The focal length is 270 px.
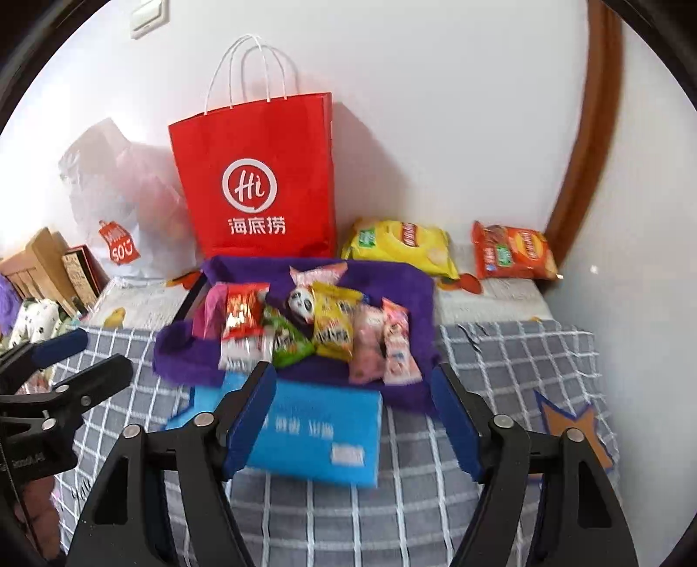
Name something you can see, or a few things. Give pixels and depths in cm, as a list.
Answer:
- orange chips bag (514, 253): 43.1 cm
- grey checked cloth (501, 358): 31.3 cm
- red pack (242, 312): 28.2 cm
- yellow chips bag (401, 247): 42.3 cm
- blue box (314, 436): 19.8 cm

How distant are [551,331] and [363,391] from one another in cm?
32.7

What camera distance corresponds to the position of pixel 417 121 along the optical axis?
1.167ft

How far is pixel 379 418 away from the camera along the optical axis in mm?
214

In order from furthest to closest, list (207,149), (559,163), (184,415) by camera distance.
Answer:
(559,163)
(207,149)
(184,415)

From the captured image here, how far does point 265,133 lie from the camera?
279 mm

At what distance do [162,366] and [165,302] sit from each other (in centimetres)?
16.5

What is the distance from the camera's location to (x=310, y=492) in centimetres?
20.8

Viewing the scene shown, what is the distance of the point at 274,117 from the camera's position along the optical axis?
263mm

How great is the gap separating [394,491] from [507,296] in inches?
14.05

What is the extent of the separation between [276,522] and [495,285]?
18.53 inches

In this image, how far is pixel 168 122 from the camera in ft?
1.044

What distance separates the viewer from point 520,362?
307 millimetres

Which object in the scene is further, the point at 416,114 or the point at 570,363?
the point at 416,114

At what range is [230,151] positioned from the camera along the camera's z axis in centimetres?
29.3

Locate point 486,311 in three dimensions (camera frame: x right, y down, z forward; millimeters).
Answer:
(206, 23, 382)

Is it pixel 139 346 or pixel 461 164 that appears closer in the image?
pixel 139 346

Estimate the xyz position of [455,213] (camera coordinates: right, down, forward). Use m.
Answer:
(0.196, -0.160, 0.474)
